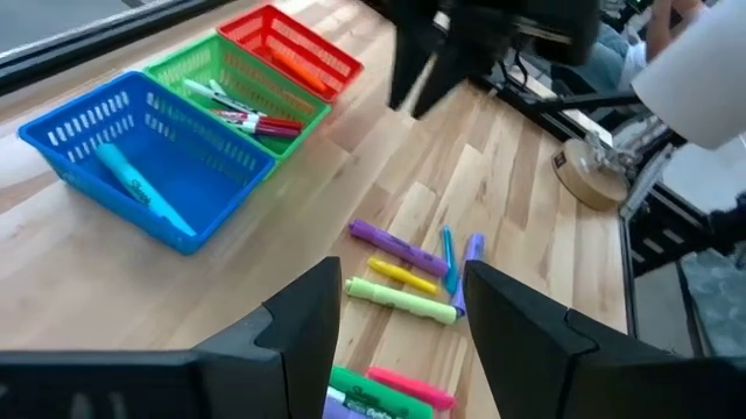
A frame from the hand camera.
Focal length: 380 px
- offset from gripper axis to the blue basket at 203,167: Left 0.184 m, down 0.031 m.
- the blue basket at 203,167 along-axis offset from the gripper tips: 0.274 m.
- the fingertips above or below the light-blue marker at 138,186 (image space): Below.
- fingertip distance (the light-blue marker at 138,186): 0.303 m.
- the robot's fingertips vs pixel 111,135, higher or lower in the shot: Lower.
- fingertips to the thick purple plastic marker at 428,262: 0.315 m.
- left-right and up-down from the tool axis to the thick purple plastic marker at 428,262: Right 0.047 m, down 0.140 m.
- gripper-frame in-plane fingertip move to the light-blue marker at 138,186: Left 0.214 m, down 0.033 m.
